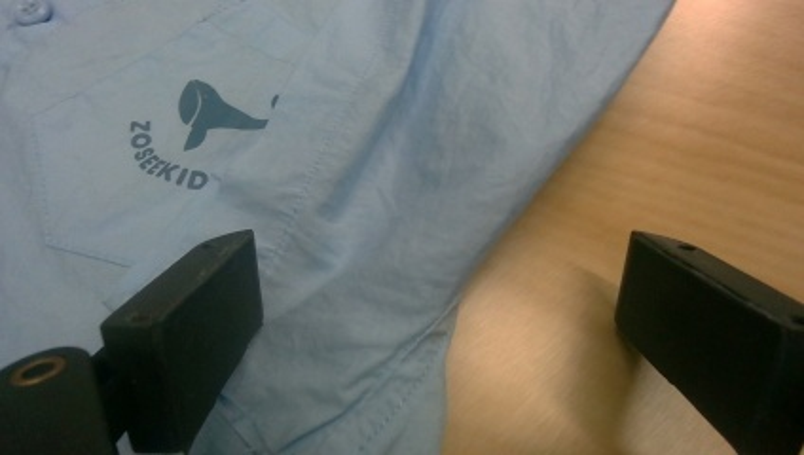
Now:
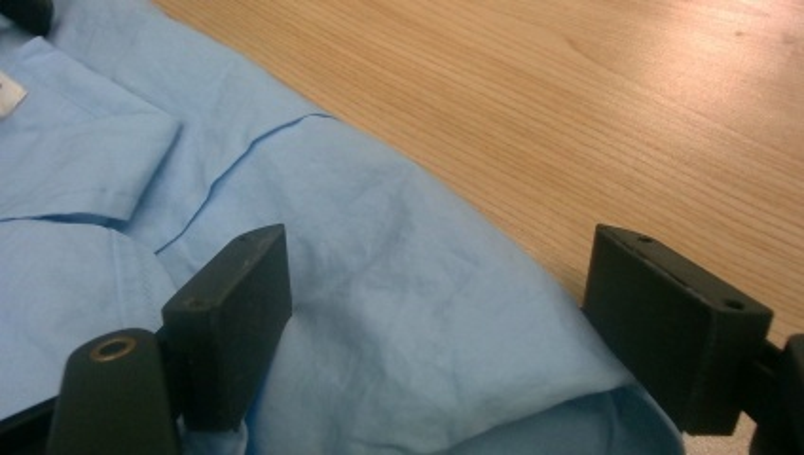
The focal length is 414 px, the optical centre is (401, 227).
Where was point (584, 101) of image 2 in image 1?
out of view
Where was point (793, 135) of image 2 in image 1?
out of view
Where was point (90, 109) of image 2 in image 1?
out of view
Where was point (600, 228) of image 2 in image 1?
on the gripper
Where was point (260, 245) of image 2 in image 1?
on the gripper
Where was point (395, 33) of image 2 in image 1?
out of view
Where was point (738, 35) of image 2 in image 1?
out of view
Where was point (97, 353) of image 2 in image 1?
on the gripper
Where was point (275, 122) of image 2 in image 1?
out of view
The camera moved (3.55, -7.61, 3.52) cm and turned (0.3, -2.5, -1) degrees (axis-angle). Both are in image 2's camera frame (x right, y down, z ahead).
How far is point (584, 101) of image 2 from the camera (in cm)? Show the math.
Same point in image 1: out of view, so can't triangulate
Estimated depth ≈ 13.6 cm
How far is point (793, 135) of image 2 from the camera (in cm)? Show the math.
Same point in image 1: out of view, so can't triangulate
Estimated depth ≈ 12.5 cm
